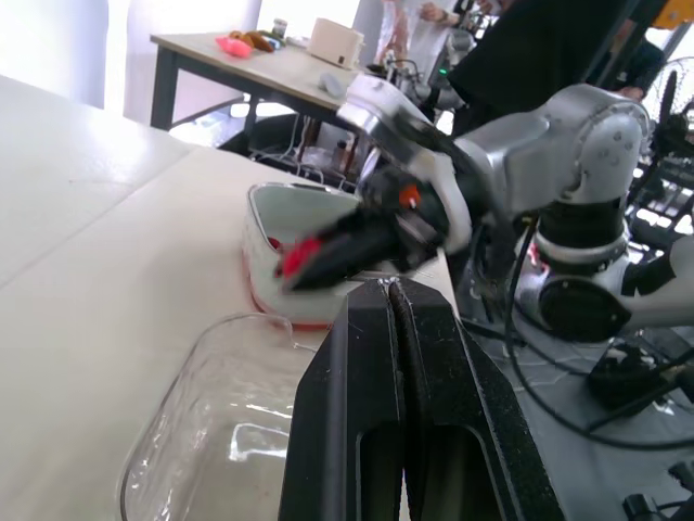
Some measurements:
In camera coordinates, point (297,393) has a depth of 65 millimeters.
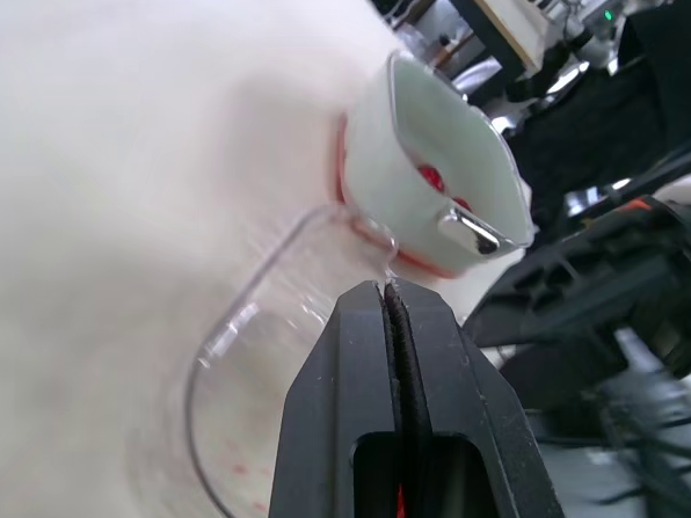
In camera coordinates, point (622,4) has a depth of 1204 millimeters.
